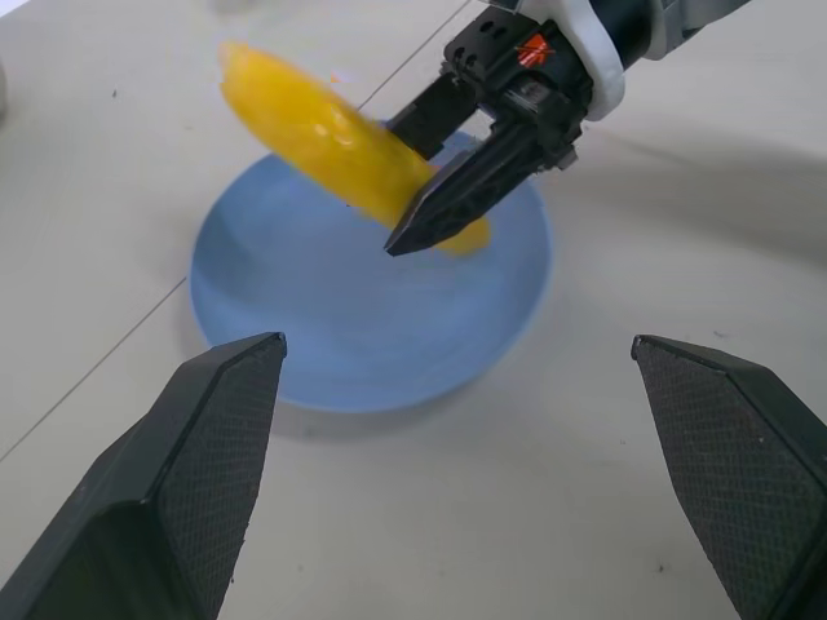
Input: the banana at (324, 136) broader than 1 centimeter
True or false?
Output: True
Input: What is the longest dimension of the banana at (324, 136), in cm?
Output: 8.9 centimeters
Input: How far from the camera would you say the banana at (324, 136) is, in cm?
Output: 19.1 centimeters
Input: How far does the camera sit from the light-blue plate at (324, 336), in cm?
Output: 25.6 centimeters
